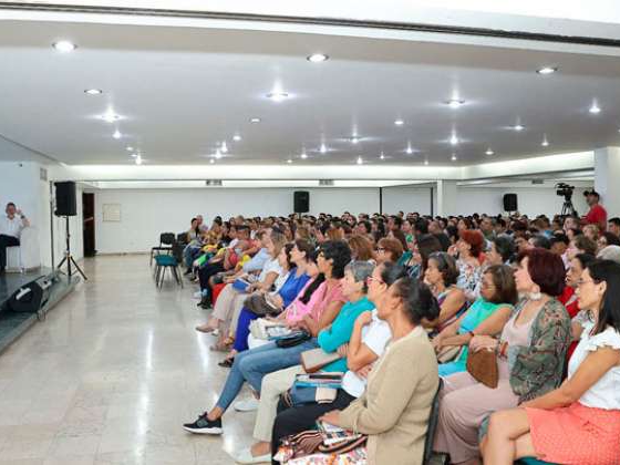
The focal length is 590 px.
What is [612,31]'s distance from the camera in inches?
107

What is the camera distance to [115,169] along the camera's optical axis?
14403 mm

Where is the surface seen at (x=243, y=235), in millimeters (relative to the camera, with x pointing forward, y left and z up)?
(9238, 1056, -44)

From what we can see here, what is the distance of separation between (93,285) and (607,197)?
986 cm

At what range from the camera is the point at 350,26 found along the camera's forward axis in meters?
2.47

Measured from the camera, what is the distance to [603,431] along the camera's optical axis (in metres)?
2.20

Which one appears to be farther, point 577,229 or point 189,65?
point 577,229

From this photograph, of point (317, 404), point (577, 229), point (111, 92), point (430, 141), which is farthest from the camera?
point (430, 141)

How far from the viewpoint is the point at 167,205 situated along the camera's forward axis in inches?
767

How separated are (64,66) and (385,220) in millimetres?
9345

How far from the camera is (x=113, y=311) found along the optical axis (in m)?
8.12

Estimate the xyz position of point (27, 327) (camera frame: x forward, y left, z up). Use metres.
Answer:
(6.77, 3.28, -1.10)

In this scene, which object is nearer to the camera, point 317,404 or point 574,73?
point 317,404

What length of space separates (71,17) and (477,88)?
13.5 feet

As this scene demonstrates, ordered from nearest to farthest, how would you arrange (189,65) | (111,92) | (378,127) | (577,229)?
(189,65)
(111,92)
(577,229)
(378,127)

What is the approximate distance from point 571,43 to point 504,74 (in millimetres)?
2251

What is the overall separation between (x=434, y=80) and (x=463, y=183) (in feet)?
43.8

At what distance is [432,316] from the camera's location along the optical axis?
241 centimetres

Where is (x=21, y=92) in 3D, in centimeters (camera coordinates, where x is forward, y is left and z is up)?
(532, 263, 128)

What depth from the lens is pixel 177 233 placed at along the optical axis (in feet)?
64.1

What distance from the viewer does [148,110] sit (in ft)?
21.1

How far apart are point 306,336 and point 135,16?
2220 mm
